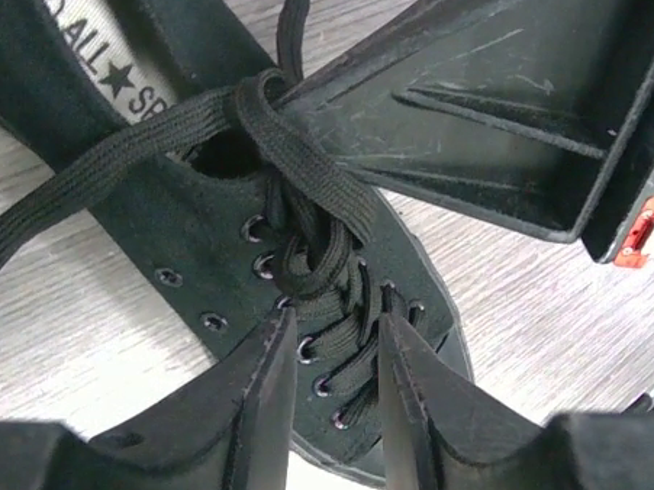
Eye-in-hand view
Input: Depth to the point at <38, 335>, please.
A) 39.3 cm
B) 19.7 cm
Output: B
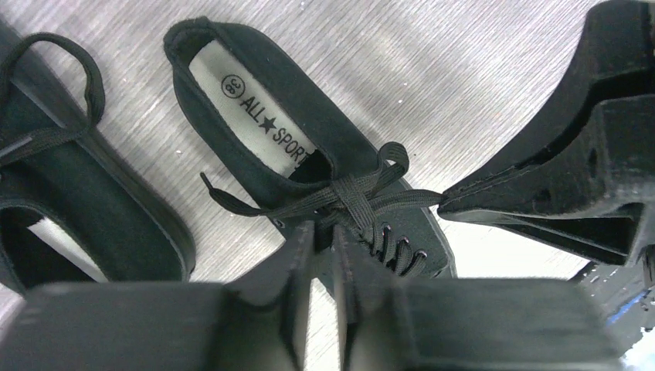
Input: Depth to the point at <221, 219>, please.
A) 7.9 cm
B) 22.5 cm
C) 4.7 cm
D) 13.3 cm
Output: B
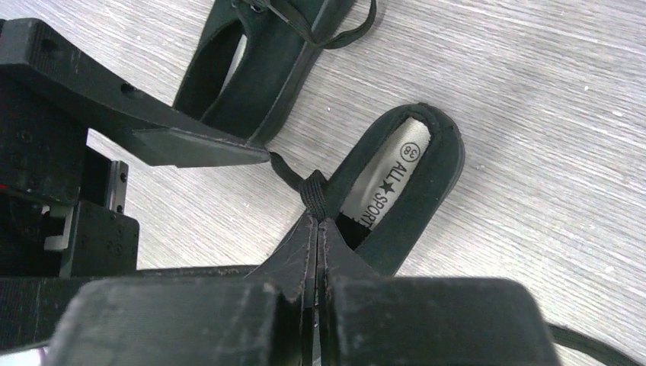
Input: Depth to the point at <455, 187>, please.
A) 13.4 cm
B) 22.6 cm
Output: B
